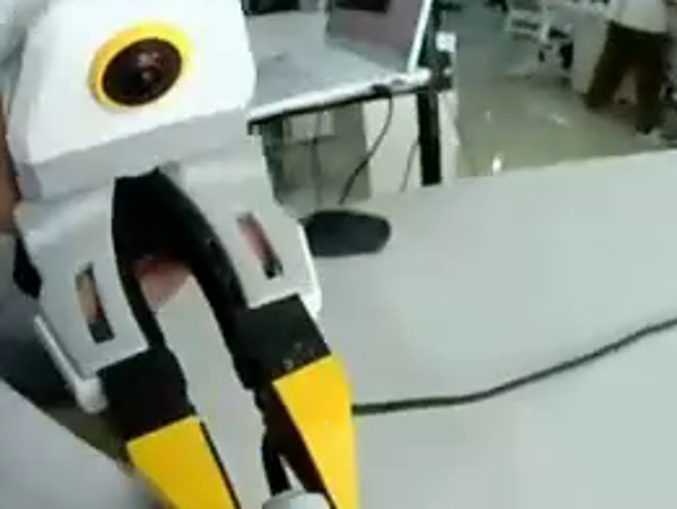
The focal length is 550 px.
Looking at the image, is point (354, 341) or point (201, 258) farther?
point (354, 341)

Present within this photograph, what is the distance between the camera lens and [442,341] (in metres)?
0.426

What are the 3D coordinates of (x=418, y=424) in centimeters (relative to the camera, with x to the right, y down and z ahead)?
(5.4, 11.3, 35.2)

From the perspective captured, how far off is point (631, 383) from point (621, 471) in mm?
88

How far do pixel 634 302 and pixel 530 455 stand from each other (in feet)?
0.708

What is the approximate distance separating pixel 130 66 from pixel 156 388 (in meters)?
0.085

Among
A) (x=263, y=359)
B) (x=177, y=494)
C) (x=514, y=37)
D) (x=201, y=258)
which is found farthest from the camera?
(x=514, y=37)

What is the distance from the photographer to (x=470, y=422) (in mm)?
349

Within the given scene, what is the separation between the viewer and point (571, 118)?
3352 millimetres

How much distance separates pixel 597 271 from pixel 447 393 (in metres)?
0.231

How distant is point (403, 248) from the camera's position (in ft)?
1.836

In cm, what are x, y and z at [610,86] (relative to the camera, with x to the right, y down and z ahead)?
(174.7, -117.4, 319.5)

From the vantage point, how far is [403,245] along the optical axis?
1.849ft

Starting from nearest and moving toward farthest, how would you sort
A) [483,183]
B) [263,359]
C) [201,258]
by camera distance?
1. [263,359]
2. [201,258]
3. [483,183]

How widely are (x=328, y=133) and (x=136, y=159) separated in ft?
7.843

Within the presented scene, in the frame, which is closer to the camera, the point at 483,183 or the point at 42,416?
the point at 42,416

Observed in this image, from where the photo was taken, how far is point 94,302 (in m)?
0.150

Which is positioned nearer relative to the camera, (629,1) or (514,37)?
(629,1)

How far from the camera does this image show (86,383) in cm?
13.6

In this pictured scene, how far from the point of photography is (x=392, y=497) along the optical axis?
0.303 m

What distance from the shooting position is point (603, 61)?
3.165 meters

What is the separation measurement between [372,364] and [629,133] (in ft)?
10.983

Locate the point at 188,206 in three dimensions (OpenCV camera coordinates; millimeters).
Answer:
(-48, -17, 173)
